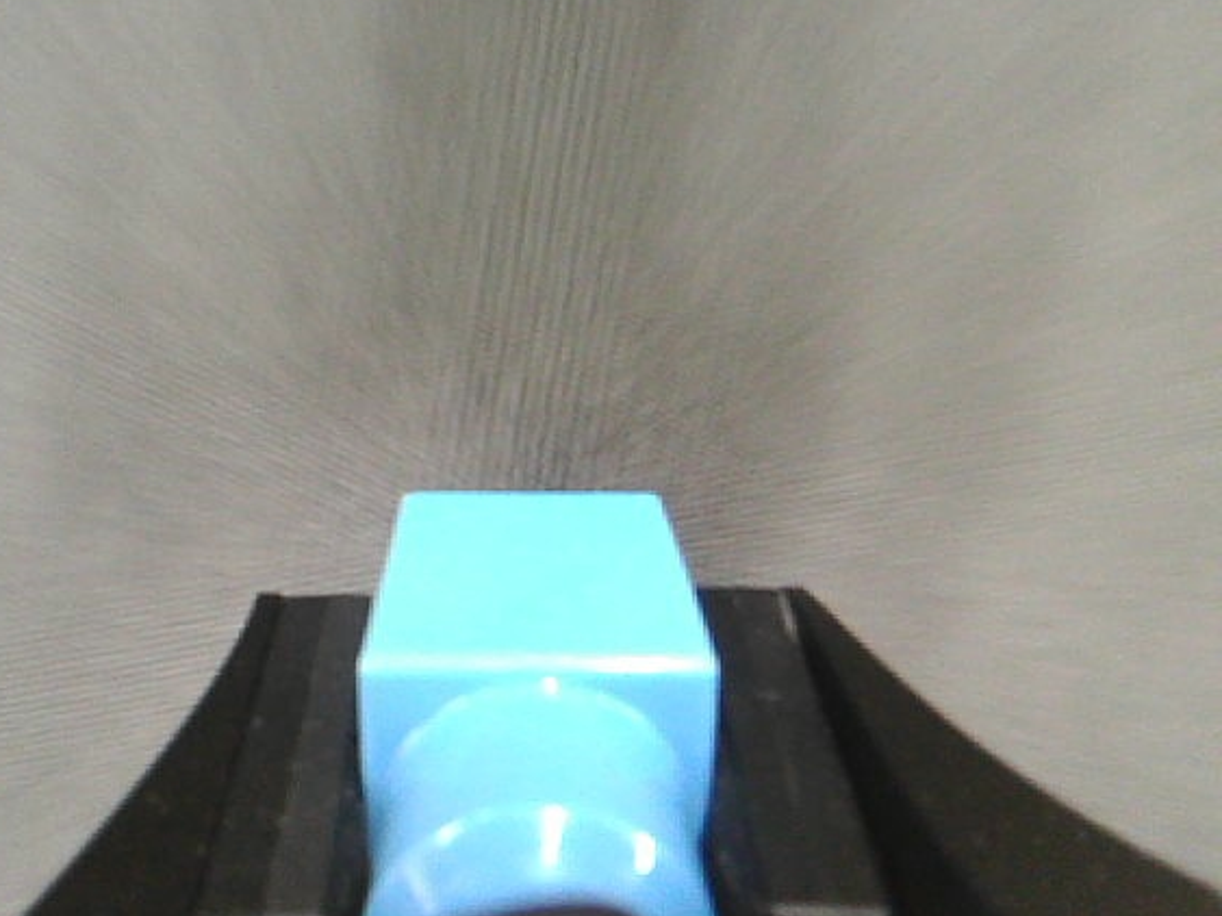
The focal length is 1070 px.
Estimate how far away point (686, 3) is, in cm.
18.8
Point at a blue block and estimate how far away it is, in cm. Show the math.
Pixel: (539, 671)
Endpoints: (361, 715), (715, 715)
Apparent span = 715 − 361 = 354 px
Real span ≈ 2.8 cm
Distance = focal length × real span ÷ apparent span = 1070 × 2.8 ÷ 354 = 8.5 cm
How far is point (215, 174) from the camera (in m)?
0.189
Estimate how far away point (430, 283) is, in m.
0.193
